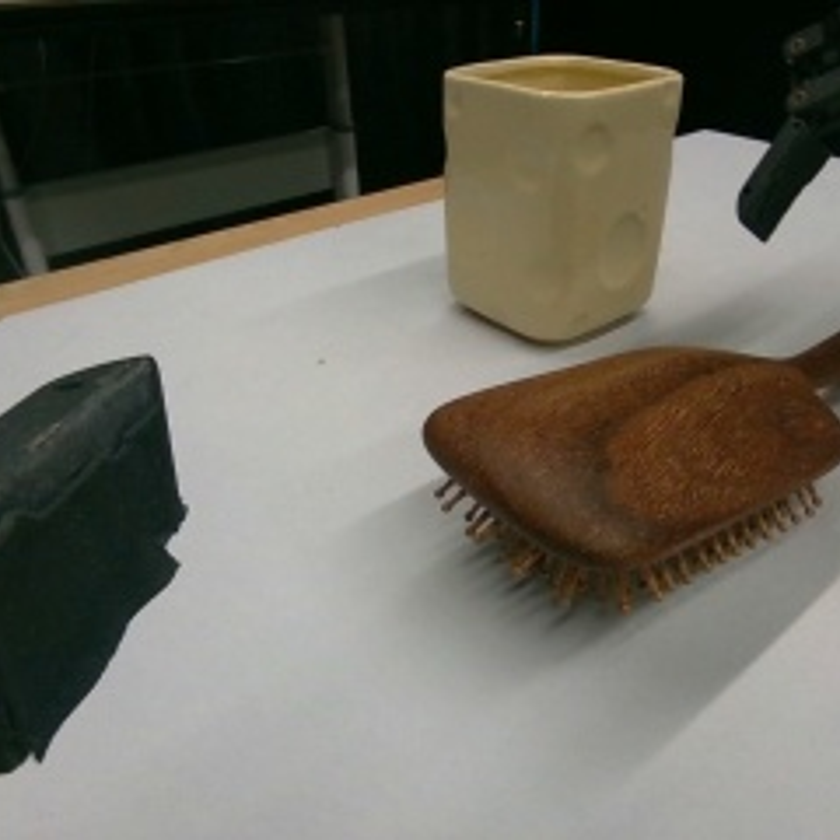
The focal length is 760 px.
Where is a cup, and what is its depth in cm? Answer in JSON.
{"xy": [558, 120], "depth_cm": 28.9}
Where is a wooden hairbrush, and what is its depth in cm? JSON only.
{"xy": [635, 463], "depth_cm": 21.0}
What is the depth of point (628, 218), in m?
0.329
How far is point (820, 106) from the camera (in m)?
0.269
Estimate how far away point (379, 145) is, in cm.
198.6
